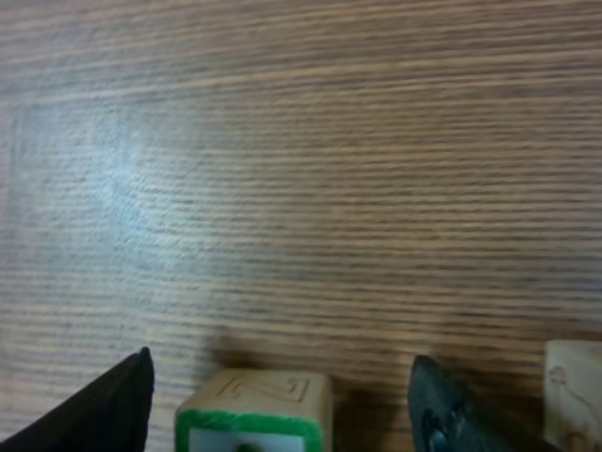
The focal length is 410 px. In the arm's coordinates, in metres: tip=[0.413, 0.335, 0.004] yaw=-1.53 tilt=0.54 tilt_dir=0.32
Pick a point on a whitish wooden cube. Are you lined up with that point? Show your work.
Whitish wooden cube: at (261, 409)
Where the gripper would land: (280, 374)
Error right in the image ≈ -0.001 m
Error up in the image ≈ -0.005 m
Image right, in the arm's axes = (cos(yaw), sin(yaw)) = (cos(-1.53), sin(-1.53)) = (0.041, -0.999)
Image up, in the arm's axes = (-sin(yaw), cos(yaw)) = (0.999, 0.041)
Move = error right × image right + error up × image up = -0.001 × (0.041, -0.999) + (-0.005) × (0.999, 0.041) = (-0.005, 0.001) m
New position = tip + move = (0.413, 0.335) + (-0.005, 0.001) = (0.408, 0.336) m
Distance to move = √((-0.005)² + 0.001²) = 0.005 m
Lined up (within 0.02 m)? 0.005 < 0.02, so yes
